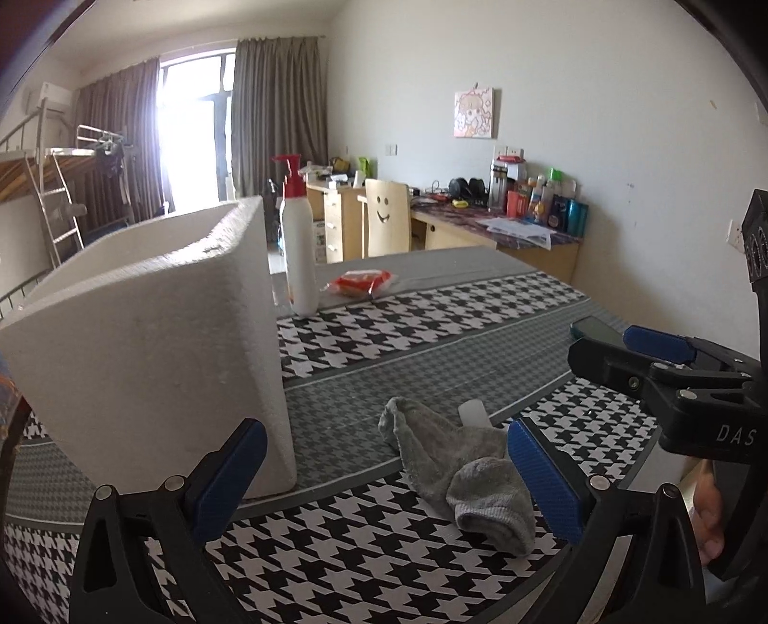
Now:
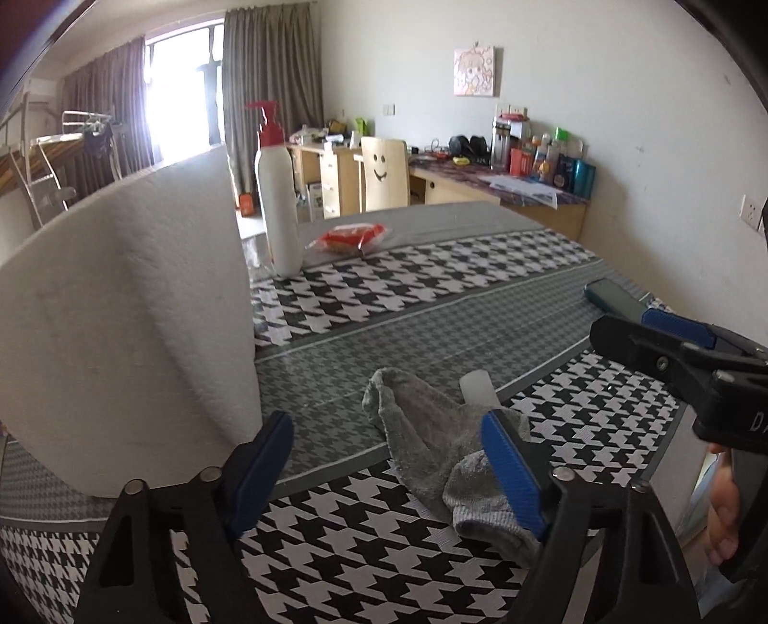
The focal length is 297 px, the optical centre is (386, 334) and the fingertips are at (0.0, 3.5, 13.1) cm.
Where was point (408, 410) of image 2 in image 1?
[417, 431]
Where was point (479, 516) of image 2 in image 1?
[476, 511]
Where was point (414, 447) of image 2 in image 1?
[421, 460]
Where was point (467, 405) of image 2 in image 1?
[464, 427]
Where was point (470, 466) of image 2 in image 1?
[467, 472]
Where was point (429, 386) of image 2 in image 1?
[434, 412]
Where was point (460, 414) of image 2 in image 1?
[459, 434]
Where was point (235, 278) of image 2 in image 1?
[265, 314]
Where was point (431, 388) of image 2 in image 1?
[435, 414]
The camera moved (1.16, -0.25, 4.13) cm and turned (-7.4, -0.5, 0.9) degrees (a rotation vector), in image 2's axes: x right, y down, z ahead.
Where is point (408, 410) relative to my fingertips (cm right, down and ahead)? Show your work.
In image 1: (417, 431)
Lens distortion: too large to triangulate
Depth by eye ≈ 17.3 cm
Right of the camera = (x - centre x) * depth / focal length = (408 - 386) * 17.3 / 297 = 1.3 cm
Down from the camera = (y - centre y) * depth / focal length = (410 - 334) * 17.3 / 297 = 4.4 cm
From the fingertips = (right, down, depth) - fingertips = (1.3, 4.4, 17.3) - (0.0, 3.5, 13.1) = (1.3, 0.9, 4.2) cm
Between the fingers? no
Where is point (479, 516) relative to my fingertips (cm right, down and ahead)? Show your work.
In image 1: (476, 511)
Lens distortion: noticeable, but triangulation still works here
Corrected for the turn = (476, 511) rotated by (7.4, 0.5, -0.9) degrees = (475, 462)
Disparity in y = 462 - 516 = -54 px
Pixels from centre = 462 - 334 = 128 px
Depth = (focal length * move down - pixels from centre * move ahead) / disparity = (297 * (-0.25) - 128 * 4.13) / (-54) = (-74.25 - 528.64) / (-54) = -602.89 / (-54) = 11.2 cm
Right of the camera ≈ 4.3 cm
Down from the camera ≈ 8.3 cm
From the fingertips = (right, down, depth) - fingertips = (4.3, 8.3, 11.2) - (0.0, 3.5, 13.1) = (4.3, 4.8, -1.9) cm
Between the fingers? no
